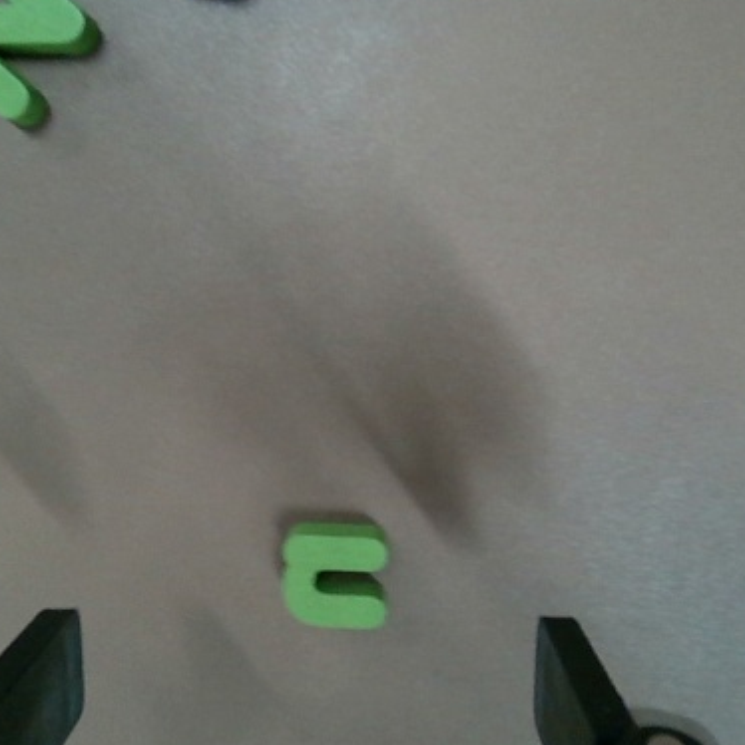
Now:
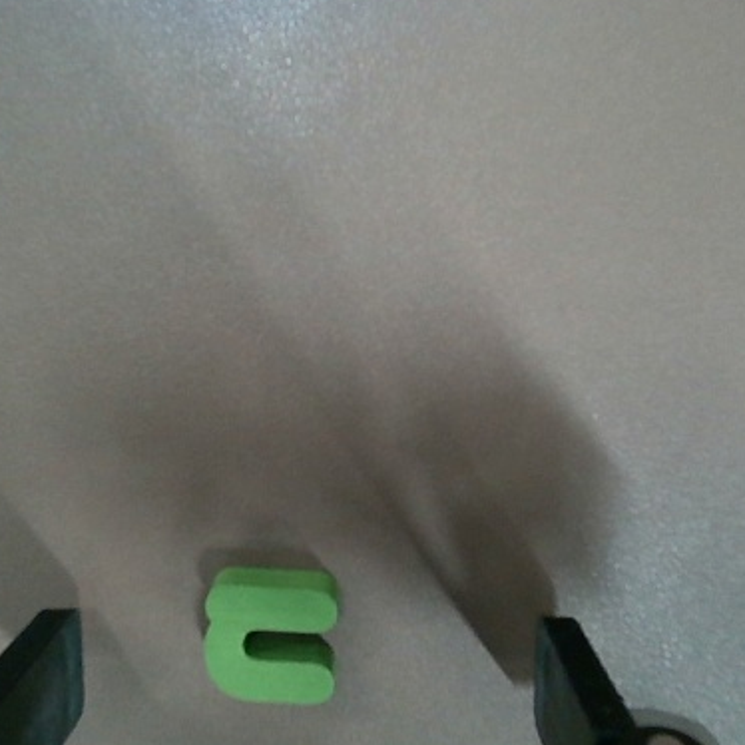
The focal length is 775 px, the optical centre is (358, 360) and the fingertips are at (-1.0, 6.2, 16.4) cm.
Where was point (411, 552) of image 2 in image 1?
[442, 510]
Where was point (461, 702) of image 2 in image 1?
[492, 630]
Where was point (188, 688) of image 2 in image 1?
[269, 620]
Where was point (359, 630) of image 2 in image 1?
[404, 570]
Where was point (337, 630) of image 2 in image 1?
[386, 570]
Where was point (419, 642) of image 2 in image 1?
[453, 580]
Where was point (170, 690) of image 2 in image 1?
[255, 622]
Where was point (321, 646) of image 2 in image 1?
[374, 583]
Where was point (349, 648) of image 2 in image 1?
[396, 584]
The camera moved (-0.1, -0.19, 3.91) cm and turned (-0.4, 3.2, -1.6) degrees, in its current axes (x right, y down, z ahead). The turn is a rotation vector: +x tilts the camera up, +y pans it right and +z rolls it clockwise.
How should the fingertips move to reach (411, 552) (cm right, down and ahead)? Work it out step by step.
Match in image 1: (442, 510)
Lens distortion: small
Without the rotation = (442, 510) rotated by (0.4, -3.2, 1.6) degrees = (394, 505)
Disparity in y = 505 - 552 = -47 px
Pixels from centre = 505 - 360 = 145 px
Depth = (focal length · move down - pixels from centre · move ahead) / disparity = (775 · (-0.19) - 145 · 3.91) / (-47) = (-147.25 - 566.95) / (-47) = -714.2 / (-47) = 15.2 cm
Right of the camera = (x - centre x) · depth / focal length = (411 - 358) · 15.2 / 775 = 1.0 cm
Down from the camera = (y - centre y) · depth / focal length = (552 - 360) · 15.2 / 775 = 3.8 cm
Offset = (right, down, depth) - fingertips = (1.0, 3.8, 15.2) - (-1.0, 6.2, 16.4) = (2.0, -2.4, -1.2) cm
Between the fingers? no
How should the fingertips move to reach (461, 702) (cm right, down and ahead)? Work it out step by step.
Match in image 1: (492, 630)
Lens distortion: small
Without the rotation = (492, 630) rotated by (0.4, -3.2, 1.6) degrees = (440, 625)
Disparity in y = 625 - 702 = -77 px
Pixels from centre = 625 - 360 = 265 px
Depth = (focal length · move down - pixels from centre · move ahead) / disparity = (775 · (-0.19) - 265 · 3.91) / (-77) = (-147.25 - 1036.15) / (-77) = -1183.4 / (-77) = 15.4 cm
Right of the camera = (x - centre x) · depth / focal length = (461 - 358) · 15.4 / 775 = 2.0 cm
Down from the camera = (y - centre y) · depth / focal length = (702 - 360) · 15.4 / 775 = 6.8 cm
Offset = (right, down, depth) - fingertips = (2.0, 6.8, 15.4) - (-1.0, 6.2, 16.4) = (3.0, 0.6, -1.0) cm
Between the fingers? maybe
